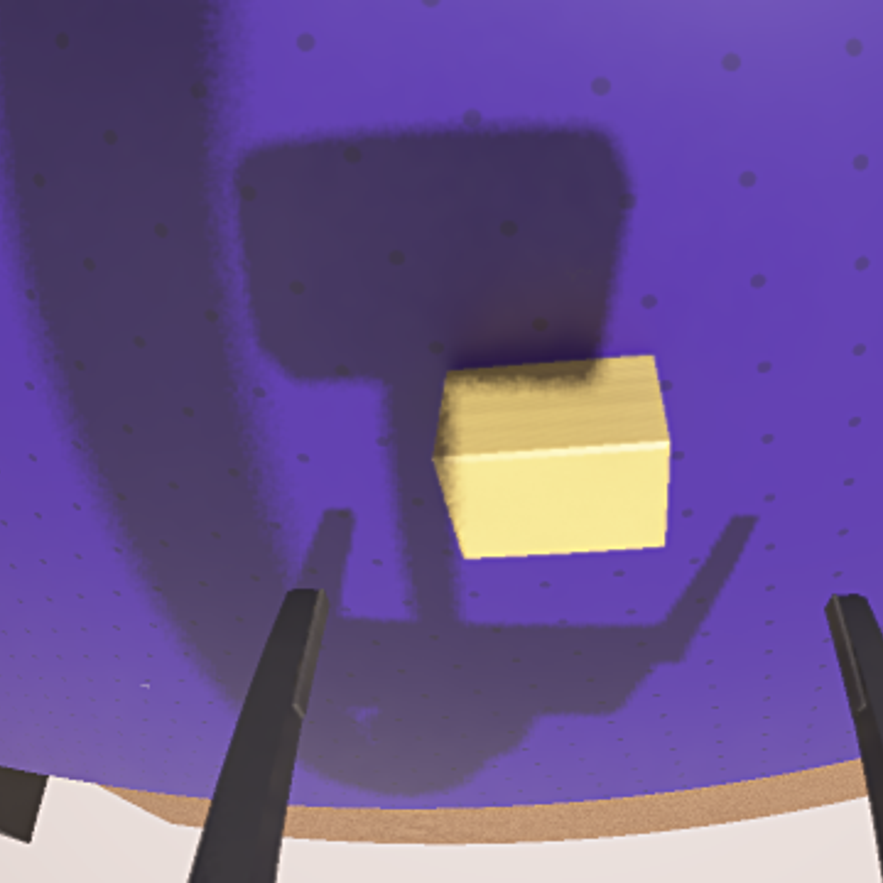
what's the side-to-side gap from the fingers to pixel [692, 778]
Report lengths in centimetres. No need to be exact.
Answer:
right by 7 cm
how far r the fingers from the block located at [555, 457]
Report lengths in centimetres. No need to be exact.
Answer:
3 cm
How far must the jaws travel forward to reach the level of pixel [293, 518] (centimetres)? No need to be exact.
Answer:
5 cm
